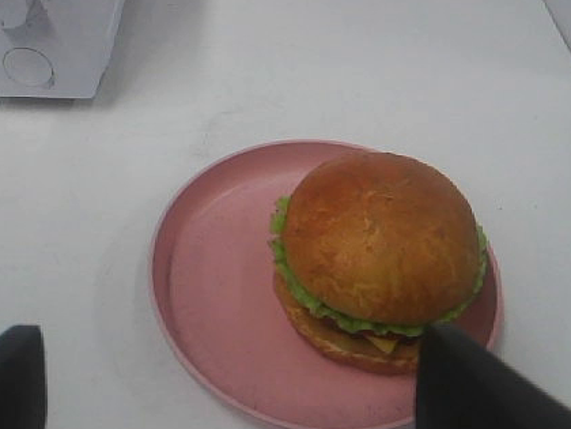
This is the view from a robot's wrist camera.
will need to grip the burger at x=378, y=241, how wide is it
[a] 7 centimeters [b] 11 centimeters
b
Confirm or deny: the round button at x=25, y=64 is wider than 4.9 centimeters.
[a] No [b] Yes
a
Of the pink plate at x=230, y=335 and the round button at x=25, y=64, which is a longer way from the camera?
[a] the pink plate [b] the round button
b
